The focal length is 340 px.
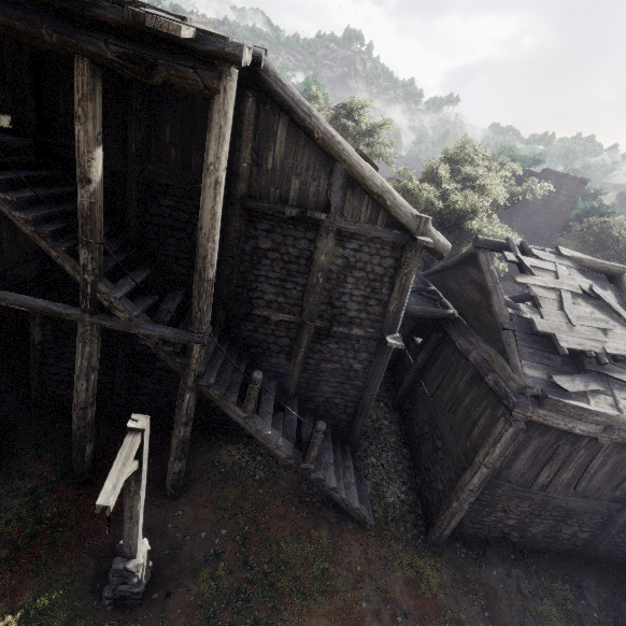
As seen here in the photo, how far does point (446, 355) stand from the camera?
41.4 feet

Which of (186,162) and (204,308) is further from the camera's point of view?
(186,162)

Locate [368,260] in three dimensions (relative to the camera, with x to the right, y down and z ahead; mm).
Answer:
(1500, -1443, 9392)

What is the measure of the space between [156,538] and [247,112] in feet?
34.5

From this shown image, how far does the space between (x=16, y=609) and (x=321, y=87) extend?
42377mm

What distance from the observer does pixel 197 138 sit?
26.0 ft

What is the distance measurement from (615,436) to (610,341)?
2633mm

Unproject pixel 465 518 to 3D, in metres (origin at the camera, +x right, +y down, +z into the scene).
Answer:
(4.49, 6.08, 10.47)

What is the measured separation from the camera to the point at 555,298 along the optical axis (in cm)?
1028

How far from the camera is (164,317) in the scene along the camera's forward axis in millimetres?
8276

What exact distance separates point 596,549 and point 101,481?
14894 mm

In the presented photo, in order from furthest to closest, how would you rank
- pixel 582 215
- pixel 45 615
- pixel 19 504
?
1. pixel 582 215
2. pixel 19 504
3. pixel 45 615

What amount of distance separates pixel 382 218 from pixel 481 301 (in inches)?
196

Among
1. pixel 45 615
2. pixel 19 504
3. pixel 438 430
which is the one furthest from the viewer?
pixel 438 430

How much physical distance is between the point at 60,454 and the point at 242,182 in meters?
9.05

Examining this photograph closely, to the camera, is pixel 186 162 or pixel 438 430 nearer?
pixel 186 162

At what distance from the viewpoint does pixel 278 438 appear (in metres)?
9.05

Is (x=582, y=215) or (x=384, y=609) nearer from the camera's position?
(x=384, y=609)

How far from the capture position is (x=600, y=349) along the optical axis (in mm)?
9779

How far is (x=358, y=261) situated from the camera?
9387mm

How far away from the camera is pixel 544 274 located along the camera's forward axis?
425 inches

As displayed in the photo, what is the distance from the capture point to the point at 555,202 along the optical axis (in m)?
29.4

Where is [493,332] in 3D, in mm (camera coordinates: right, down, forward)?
(5482, 584, 10649)
